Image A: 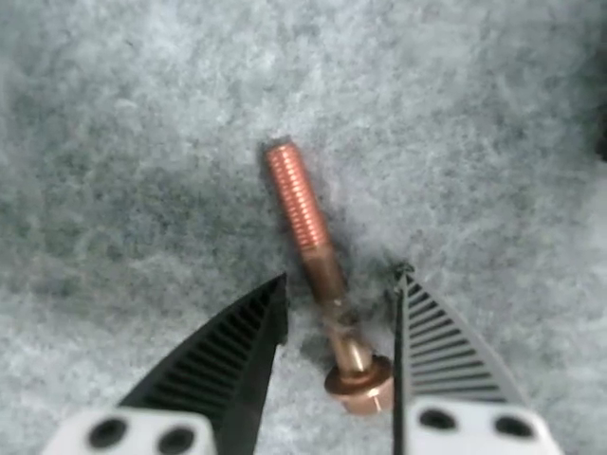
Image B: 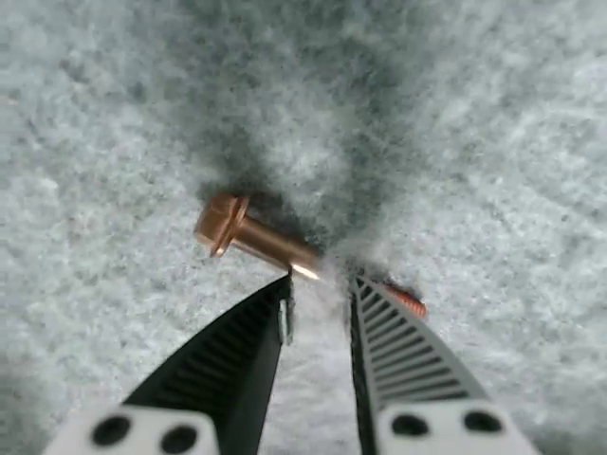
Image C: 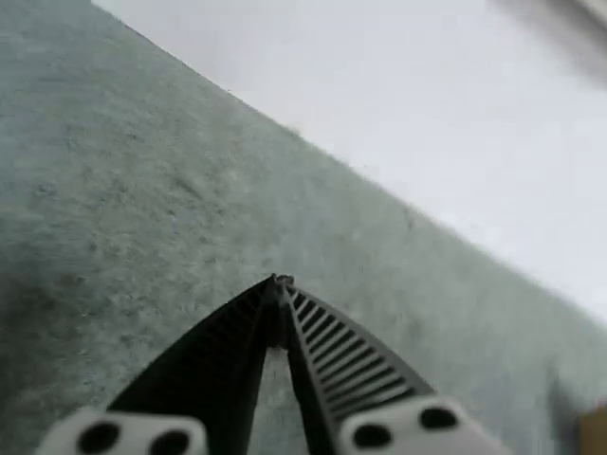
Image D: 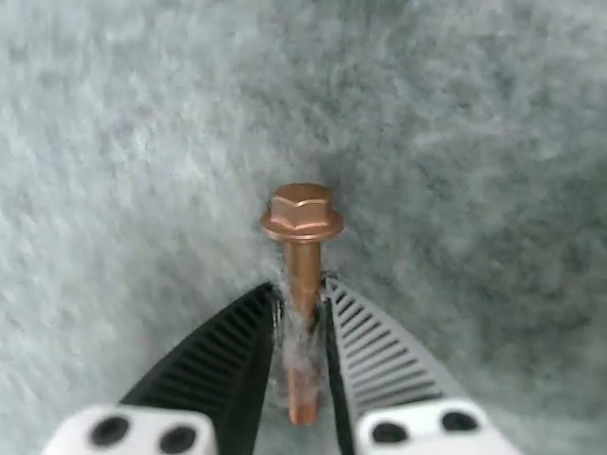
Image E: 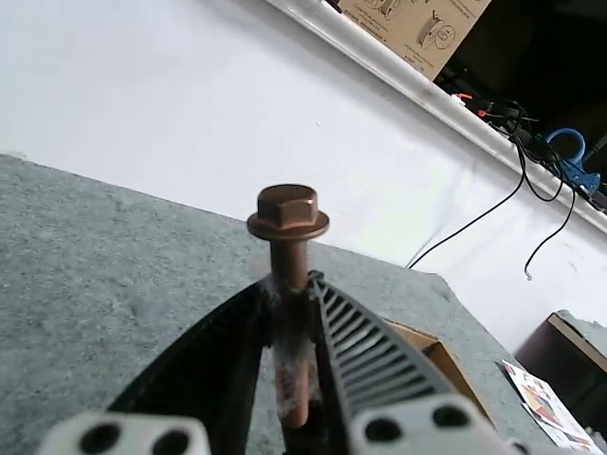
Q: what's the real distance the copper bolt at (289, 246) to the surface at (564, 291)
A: 111.7cm
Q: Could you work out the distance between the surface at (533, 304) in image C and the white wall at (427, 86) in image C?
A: 25.5cm
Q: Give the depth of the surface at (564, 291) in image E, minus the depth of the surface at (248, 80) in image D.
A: 91.7cm
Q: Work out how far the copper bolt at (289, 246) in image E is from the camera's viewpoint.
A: 10.8cm
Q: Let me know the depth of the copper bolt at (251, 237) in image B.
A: 12.7cm
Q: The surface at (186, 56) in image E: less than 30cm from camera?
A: No
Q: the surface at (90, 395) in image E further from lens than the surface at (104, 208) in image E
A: No
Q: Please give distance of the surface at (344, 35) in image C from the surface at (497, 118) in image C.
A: 16.7cm
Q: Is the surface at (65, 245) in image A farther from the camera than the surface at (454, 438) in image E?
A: Yes
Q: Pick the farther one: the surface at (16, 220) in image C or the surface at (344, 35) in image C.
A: The surface at (344, 35) in image C
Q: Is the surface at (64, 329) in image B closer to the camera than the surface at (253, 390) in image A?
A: No
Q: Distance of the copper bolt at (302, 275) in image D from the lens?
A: 10.8cm
